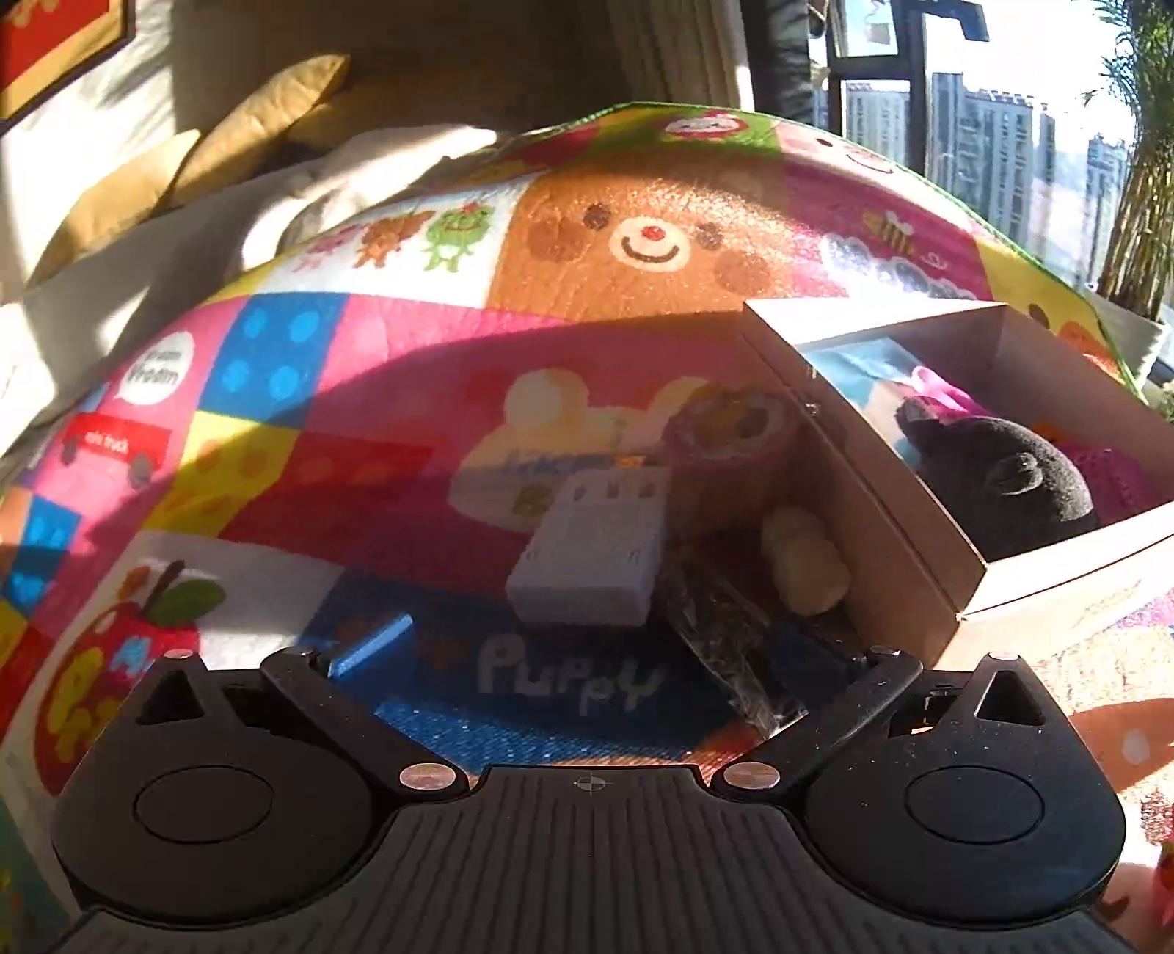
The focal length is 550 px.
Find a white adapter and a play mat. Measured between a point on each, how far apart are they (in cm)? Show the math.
White adapter: at (591, 562), depth ≈ 17.7 cm
Play mat: at (353, 382), depth ≈ 31.9 cm
Gap across the image ≈ 17.3 cm
Depth gap = 31.9 - 17.7 = 14.2 cm
Distance = sqrt(gap across the image^2 + depth gap^2) = sqrt(17.3^2 + 14.2^2) = 22.4 cm
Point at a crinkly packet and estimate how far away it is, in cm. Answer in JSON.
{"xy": [723, 646], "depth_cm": 17.9}
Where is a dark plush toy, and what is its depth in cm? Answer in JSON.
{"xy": [1006, 478], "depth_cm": 13.5}
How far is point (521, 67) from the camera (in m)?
0.791
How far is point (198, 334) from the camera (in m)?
0.331
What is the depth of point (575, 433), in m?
0.296
